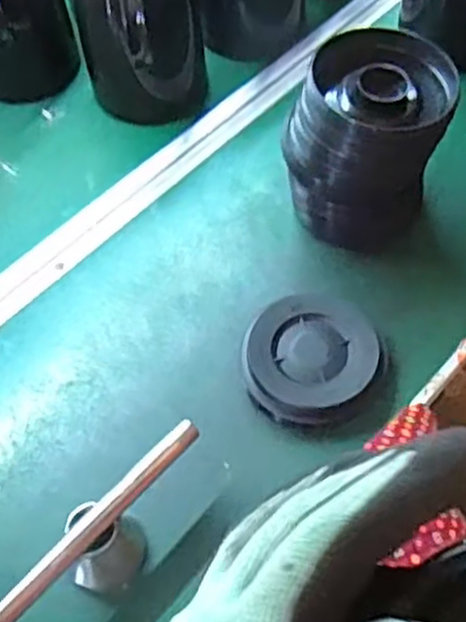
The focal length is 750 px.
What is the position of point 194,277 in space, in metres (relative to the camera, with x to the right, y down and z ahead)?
(-0.036, -0.032, 0.710)

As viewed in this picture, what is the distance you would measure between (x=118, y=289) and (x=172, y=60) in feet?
0.865

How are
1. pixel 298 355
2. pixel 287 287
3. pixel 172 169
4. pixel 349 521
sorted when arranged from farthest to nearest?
pixel 172 169
pixel 287 287
pixel 298 355
pixel 349 521

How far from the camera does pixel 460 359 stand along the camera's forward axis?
2.131 feet

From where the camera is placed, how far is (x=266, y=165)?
77.7 centimetres

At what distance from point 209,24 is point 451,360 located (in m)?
0.446

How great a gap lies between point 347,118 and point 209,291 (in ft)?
0.662

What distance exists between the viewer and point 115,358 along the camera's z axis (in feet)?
2.178

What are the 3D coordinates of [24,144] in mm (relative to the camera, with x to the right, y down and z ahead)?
(-230, -184, 830)

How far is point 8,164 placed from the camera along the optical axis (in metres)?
0.817

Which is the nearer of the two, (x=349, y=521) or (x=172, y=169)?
(x=349, y=521)

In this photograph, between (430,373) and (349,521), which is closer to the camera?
(349,521)

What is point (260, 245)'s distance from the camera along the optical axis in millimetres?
731

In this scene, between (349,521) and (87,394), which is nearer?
(349,521)

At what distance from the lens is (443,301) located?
682 millimetres

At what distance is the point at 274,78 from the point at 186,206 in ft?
0.652

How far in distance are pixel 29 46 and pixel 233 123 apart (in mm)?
231

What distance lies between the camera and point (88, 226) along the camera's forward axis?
748mm

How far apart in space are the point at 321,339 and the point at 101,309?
20.3cm

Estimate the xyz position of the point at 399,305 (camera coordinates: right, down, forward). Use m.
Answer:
(0.152, -0.005, 0.687)

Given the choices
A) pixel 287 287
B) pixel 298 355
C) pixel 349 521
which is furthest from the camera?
pixel 287 287

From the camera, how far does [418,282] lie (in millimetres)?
698

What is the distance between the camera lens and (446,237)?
71.9 cm
